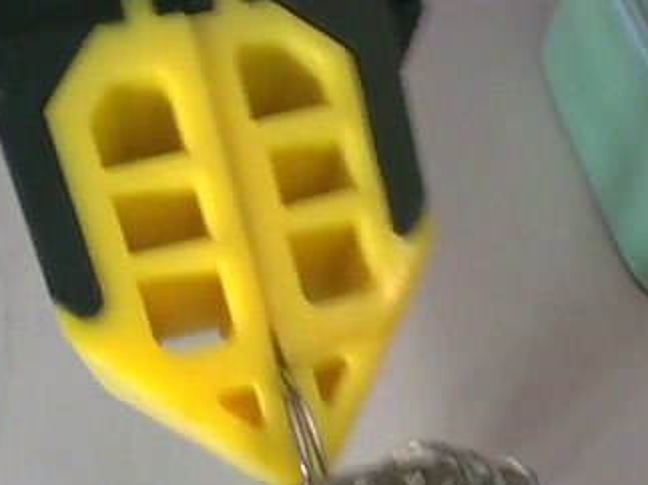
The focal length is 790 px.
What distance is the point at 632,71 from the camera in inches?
15.18

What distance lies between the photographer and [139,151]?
0.108m

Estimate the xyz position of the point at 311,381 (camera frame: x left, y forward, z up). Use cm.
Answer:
(0.2, 10.2, -1.8)

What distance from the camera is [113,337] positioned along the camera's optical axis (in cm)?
9.6

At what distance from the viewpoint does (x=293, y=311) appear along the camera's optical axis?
10.2cm

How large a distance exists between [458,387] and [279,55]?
275 mm

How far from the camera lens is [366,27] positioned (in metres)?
0.106

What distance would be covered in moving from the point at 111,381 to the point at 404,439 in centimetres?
25.3

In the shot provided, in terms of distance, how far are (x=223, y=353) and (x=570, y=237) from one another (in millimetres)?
348

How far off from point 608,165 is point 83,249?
36.6 centimetres

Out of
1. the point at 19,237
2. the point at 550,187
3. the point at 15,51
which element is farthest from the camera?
the point at 550,187

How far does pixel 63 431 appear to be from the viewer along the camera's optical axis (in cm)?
32.5

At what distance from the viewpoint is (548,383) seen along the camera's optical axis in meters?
0.361

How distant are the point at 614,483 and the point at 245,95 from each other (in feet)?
0.966

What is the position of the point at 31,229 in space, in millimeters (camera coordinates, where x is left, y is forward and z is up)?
(35, 95, 1)

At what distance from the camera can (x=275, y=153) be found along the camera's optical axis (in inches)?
4.05

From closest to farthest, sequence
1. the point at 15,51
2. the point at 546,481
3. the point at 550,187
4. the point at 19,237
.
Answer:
the point at 15,51, the point at 546,481, the point at 19,237, the point at 550,187

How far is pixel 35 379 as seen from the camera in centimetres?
33.9

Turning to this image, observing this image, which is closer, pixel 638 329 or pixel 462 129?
pixel 638 329

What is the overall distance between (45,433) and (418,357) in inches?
6.58

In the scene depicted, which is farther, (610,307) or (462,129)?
(462,129)

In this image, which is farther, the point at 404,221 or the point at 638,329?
the point at 638,329

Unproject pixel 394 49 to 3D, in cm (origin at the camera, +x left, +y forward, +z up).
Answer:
(-0.9, 10.7, 2.5)
